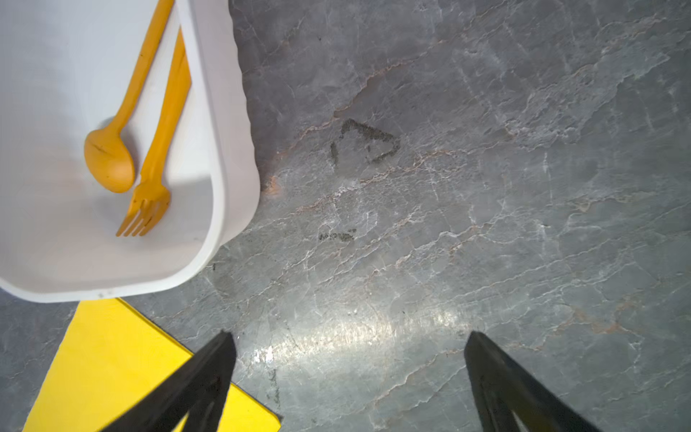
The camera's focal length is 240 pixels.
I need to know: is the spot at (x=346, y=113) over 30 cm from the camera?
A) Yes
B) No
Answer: B
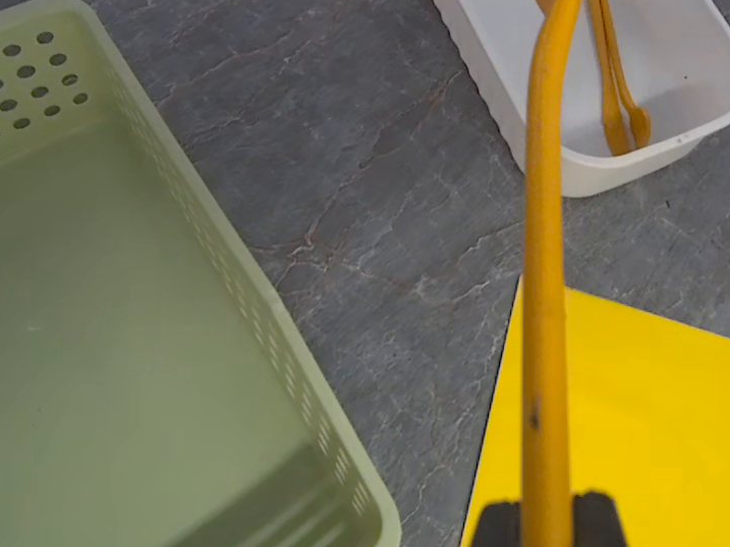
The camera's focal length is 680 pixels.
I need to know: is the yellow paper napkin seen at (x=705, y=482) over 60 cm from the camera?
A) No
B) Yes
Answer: A
